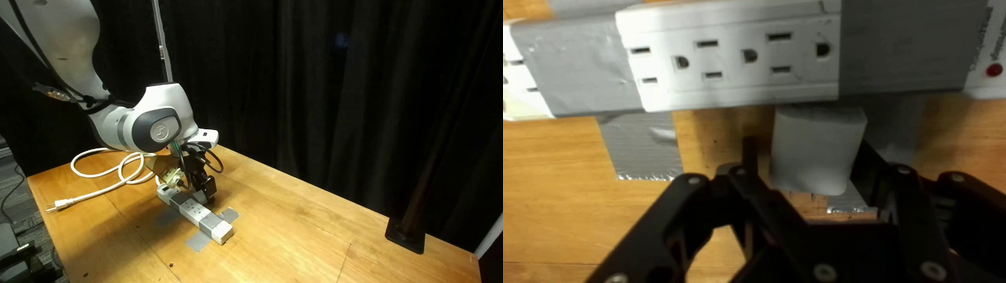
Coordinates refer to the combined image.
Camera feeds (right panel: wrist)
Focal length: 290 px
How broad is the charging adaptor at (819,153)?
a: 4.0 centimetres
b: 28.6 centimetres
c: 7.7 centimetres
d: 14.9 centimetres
a
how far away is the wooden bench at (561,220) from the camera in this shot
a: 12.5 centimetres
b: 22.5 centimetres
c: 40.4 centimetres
b
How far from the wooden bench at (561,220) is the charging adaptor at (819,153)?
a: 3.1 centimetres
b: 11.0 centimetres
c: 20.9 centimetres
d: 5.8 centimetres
c
